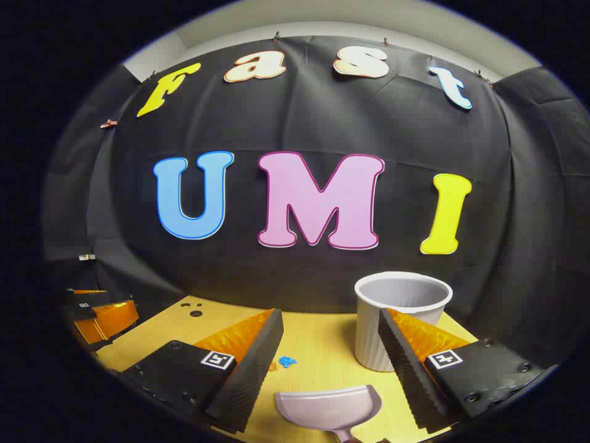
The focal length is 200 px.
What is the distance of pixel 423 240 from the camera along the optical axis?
0.528 metres

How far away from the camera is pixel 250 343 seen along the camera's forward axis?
3.56 inches

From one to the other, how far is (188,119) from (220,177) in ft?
0.976

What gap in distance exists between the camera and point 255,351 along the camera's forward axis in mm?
82

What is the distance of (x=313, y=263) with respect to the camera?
58.2cm

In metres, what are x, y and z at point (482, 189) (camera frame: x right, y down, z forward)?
(0.663, -0.144, 0.460)

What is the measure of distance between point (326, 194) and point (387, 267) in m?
0.330

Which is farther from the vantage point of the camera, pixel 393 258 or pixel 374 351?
pixel 393 258

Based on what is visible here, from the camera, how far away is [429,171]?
48.4 cm

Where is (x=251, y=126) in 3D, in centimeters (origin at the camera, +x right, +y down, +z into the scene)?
(-14.1, -31.7, 51.6)

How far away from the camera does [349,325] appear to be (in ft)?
1.908

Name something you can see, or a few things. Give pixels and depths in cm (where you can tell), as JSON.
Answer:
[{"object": "dustpan", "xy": [330, 406]}, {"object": "white ribbed garbage bin", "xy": [369, 331], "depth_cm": 33.1}]

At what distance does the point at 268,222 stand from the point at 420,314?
458mm

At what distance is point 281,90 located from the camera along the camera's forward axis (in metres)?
0.489

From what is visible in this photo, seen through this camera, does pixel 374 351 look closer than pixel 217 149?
Yes

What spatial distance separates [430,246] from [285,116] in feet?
2.132

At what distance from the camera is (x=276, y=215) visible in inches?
21.69

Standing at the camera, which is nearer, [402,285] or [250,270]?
[402,285]
